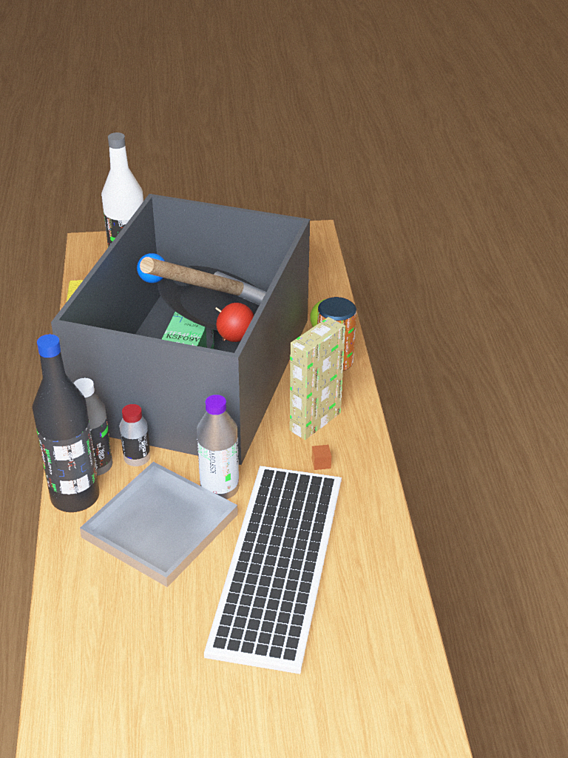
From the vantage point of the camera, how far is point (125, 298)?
187.5cm

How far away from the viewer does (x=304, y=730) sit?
4.395 feet

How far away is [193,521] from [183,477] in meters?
0.078

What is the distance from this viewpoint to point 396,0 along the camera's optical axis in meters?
5.102

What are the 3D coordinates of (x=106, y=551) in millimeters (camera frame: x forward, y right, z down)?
(1559, -260, 252)

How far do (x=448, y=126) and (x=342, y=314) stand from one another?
2510mm

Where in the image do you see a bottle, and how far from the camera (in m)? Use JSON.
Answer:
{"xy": [134, 436], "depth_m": 1.655}

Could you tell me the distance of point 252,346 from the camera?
5.342ft

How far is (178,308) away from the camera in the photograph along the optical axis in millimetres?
1801

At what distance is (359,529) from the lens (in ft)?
5.238

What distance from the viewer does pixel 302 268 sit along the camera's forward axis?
1870 millimetres

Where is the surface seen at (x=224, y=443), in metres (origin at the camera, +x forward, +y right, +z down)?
(1.567, -0.088, 0.095)

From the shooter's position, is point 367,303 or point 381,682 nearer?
point 381,682

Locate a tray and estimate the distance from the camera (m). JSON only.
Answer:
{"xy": [159, 522], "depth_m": 1.601}

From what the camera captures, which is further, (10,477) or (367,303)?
(367,303)

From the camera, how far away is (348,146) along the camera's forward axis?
3974mm

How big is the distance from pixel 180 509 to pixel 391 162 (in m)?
2.530

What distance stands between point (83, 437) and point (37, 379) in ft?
4.753

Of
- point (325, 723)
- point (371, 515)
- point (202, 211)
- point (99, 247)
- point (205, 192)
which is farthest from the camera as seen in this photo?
point (205, 192)
